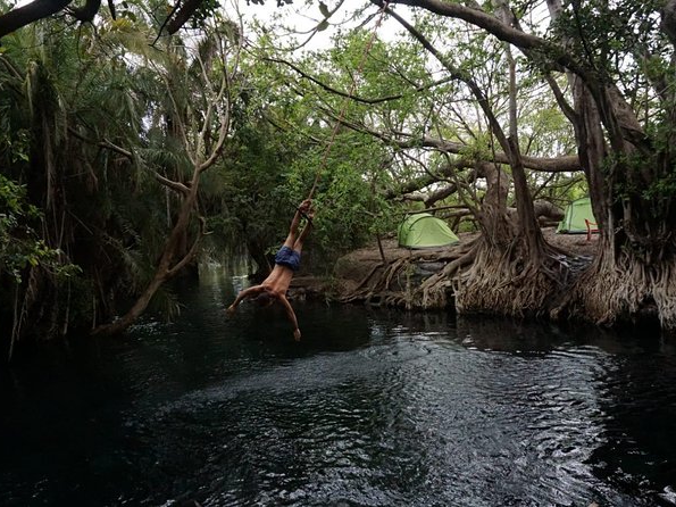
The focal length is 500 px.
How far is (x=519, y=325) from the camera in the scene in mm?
12675

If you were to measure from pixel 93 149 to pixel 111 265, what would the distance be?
12.6ft

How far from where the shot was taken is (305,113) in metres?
15.9

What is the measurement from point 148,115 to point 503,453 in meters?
12.2

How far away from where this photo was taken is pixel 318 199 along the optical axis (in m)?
15.4

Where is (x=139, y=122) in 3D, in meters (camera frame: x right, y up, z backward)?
(-4.97, 3.29, -12.62)

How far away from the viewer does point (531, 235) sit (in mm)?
13593

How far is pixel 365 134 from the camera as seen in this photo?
13.9m

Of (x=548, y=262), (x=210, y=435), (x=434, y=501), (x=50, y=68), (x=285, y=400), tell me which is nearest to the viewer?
(x=434, y=501)

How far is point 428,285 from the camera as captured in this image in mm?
16027

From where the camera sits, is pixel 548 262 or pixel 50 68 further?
pixel 548 262

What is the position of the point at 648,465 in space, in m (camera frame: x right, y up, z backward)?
(3.29, -2.24, -5.24)

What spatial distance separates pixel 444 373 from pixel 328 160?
775cm

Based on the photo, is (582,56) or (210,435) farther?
(582,56)

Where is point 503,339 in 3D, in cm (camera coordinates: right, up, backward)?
(379, -196, -1137)

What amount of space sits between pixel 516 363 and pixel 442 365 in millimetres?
1364

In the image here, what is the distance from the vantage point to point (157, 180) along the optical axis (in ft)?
39.7

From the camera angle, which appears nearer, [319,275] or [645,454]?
[645,454]

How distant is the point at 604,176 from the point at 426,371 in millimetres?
6177

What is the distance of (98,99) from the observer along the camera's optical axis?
36.5 feet

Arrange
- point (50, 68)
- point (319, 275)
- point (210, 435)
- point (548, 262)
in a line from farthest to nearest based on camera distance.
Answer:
point (319, 275), point (548, 262), point (50, 68), point (210, 435)

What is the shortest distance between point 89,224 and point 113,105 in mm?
3470

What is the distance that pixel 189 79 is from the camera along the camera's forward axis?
46.2 ft
